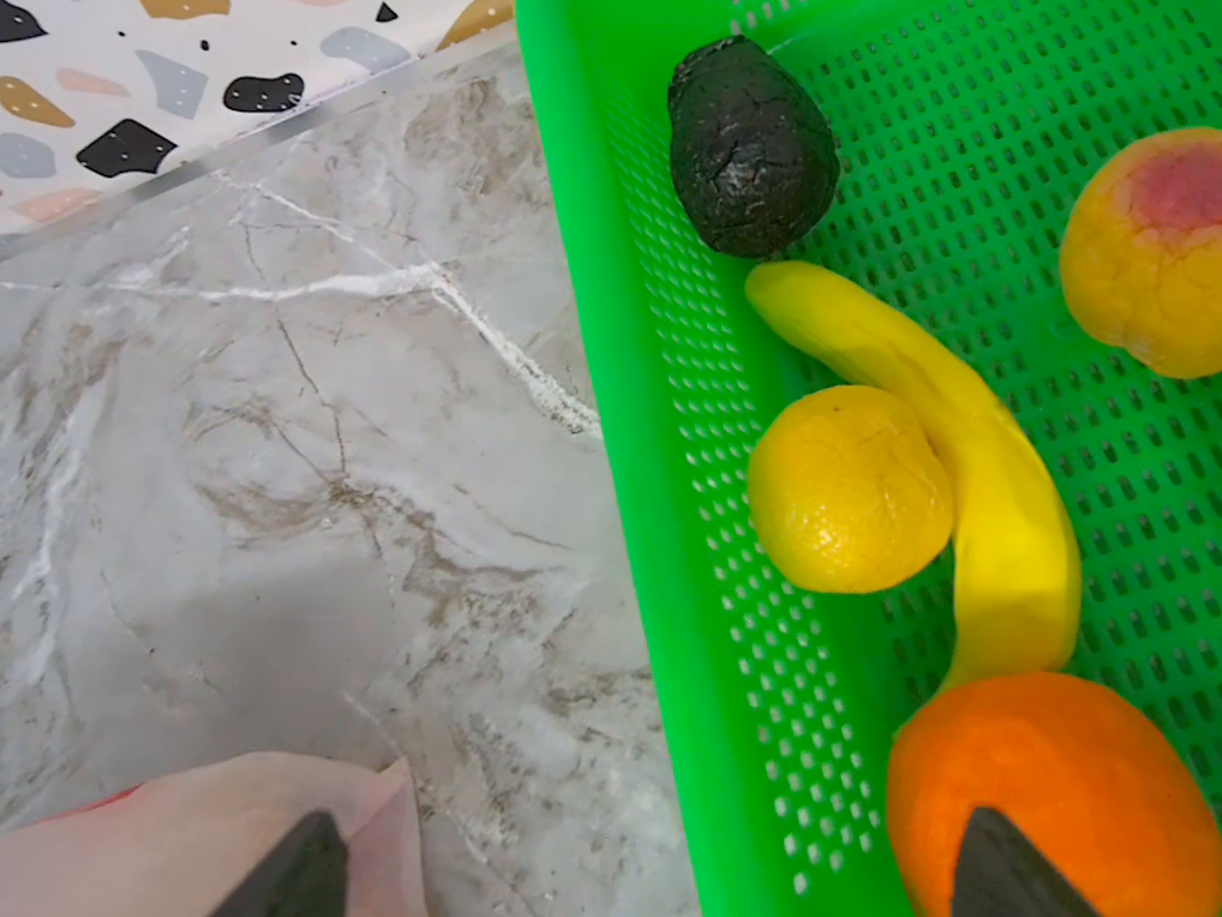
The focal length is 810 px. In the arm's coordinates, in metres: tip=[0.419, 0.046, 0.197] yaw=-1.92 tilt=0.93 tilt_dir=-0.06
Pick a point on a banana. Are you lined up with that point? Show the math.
Banana: pixel (977, 479)
Spot straight below the gripper: (801, 811)
Offset right in the image: about 0.049 m
Offset up in the image: about 0.078 m
Image right, in the arm's axes = (cos(yaw), sin(yaw)) = (cos(-1.92), sin(-1.92)) = (-0.342, -0.940)
Image up, in the arm's axes = (-sin(yaw), cos(yaw)) = (0.940, -0.342)
Move = offset right * image right + offset up * image up = 0.049 * (-0.342, -0.940) + 0.078 * (0.940, -0.342) = (0.057, -0.073) m
New position = tip + move = (0.419, 0.046) + (0.057, -0.073) = (0.476, -0.027) m
Length of the move = sqrt(0.057^2 + (-0.073)^2) = 0.093 m
Lined up (within 0.02 m)? 0.093 >= 0.02, so no
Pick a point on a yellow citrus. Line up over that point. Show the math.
Yellow citrus: pixel (851, 491)
Spot straight below the gripper: (801, 811)
Offset right in the image: about 0.017 m
Offset up in the image: about 0.070 m
Image right, in the arm's axes = (cos(yaw), sin(yaw)) = (cos(-1.92), sin(-1.92)) = (-0.342, -0.940)
Image up, in the arm's axes = (-sin(yaw), cos(yaw)) = (0.940, -0.342)
Move = offset right * image right + offset up * image up = 0.017 * (-0.342, -0.940) + 0.070 * (0.940, -0.342) = (0.060, -0.040) m
New position = tip + move = (0.419, 0.046) + (0.060, -0.040) = (0.479, 0.006) m
Length of the move = sqrt(0.060^2 + (-0.040)^2) = 0.072 m
Lined up before moving (within 0.02 m)? 0.072 >= 0.02, so no
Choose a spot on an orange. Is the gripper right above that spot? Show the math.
Orange: pixel (1061, 803)
Spot straight below the gripper: (801, 811)
Offset right in the image: about 0.054 m
Offset up in the image: about 0.001 m
Image right, in the arm's axes = (cos(yaw), sin(yaw)) = (cos(-1.92), sin(-1.92)) = (-0.342, -0.940)
Image up, in the arm's axes = (-sin(yaw), cos(yaw)) = (0.940, -0.342)
Move = offset right * image right + offset up * image up = 0.054 * (-0.342, -0.940) + 0.001 * (0.940, -0.342) = (-0.018, -0.051) m
New position = tip + move = (0.419, 0.046) + (-0.018, -0.051) = (0.401, -0.005) m
Length of the move = sqrt((-0.018)^2 + (-0.051)^2) = 0.054 m
Lined up (within 0.02 m)? 0.054 >= 0.02, so no
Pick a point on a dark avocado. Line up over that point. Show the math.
Dark avocado: pixel (749, 155)
Spot straight below the gripper: (801, 811)
Offset right in the image: about -0.004 m
Offset up in the image: about 0.181 m
Image right, in the arm's axes = (cos(yaw), sin(yaw)) = (cos(-1.92), sin(-1.92)) = (-0.342, -0.940)
Image up, in the arm's axes = (-sin(yaw), cos(yaw)) = (0.940, -0.342)
Move = offset right * image right + offset up * image up = -0.004 * (-0.342, -0.940) + 0.181 * (0.940, -0.342) = (0.172, -0.058) m
New position = tip + move = (0.419, 0.046) + (0.172, -0.058) = (0.591, -0.012) m
Length of the move = sqrt(0.172^2 + (-0.058)^2) = 0.182 m
Lined up before moving (within 0.02 m)? 0.182 >= 0.02, so no
